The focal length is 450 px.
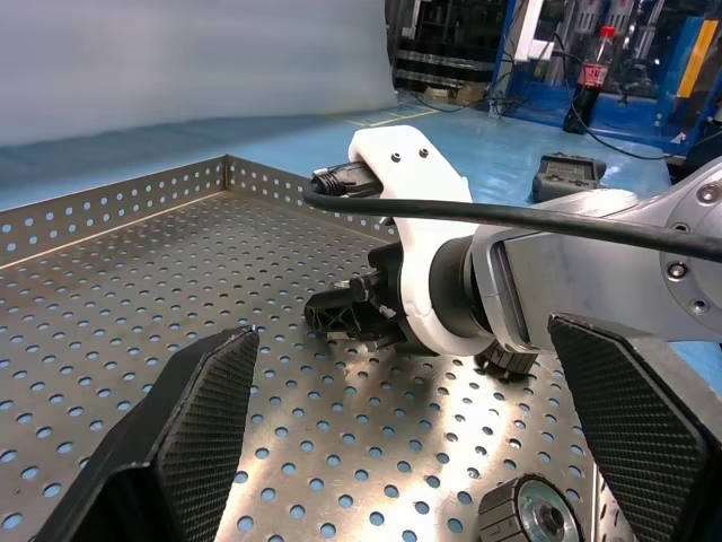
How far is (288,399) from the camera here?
230 mm

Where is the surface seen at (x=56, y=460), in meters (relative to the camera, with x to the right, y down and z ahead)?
(-0.130, 0.079, 0.186)

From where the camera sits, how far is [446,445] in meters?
0.22

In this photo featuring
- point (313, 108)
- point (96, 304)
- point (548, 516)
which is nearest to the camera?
point (548, 516)

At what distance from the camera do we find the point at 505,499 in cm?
16.6

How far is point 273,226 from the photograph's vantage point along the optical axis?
0.41 m

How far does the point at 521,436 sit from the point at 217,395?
193mm

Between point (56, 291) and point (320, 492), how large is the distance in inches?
8.77

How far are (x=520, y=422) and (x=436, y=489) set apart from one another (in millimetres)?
68

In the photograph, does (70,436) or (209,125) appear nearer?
(70,436)

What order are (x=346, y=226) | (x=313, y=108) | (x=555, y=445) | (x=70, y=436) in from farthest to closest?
(x=313, y=108)
(x=346, y=226)
(x=555, y=445)
(x=70, y=436)

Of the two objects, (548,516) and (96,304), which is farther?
(96,304)

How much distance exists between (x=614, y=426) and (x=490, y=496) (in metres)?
0.11

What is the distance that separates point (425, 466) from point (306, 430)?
5.9cm

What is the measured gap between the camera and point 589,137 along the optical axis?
3.580 ft

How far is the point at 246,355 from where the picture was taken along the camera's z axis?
0.323 feet

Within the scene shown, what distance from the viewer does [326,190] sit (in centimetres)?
19.0

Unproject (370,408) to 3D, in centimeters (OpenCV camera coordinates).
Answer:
(0.4, 7.0, 23.1)

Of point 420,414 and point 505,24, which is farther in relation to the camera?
point 505,24

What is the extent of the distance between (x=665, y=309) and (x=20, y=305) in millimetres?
332

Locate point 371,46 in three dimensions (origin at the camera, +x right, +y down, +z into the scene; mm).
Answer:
(21, -531, 1026)

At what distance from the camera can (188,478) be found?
0.07 meters

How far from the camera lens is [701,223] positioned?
12.3 centimetres
